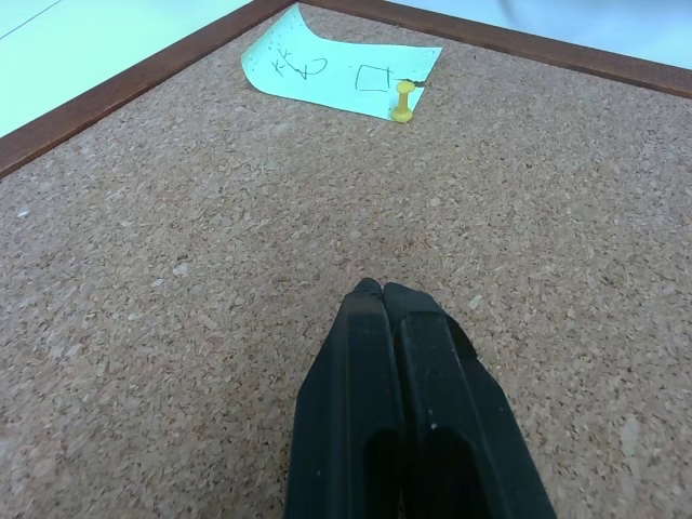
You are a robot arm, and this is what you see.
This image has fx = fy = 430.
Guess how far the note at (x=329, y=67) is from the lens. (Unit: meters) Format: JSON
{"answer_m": 0.181}
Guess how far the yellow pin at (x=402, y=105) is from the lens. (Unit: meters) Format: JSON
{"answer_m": 0.156}
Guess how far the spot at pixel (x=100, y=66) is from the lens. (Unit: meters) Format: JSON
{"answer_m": 0.199}
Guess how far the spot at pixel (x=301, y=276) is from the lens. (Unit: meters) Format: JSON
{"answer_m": 0.115}
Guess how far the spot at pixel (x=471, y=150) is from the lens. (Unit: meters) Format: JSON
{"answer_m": 0.146}
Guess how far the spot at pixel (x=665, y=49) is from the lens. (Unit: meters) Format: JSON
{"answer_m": 0.191}
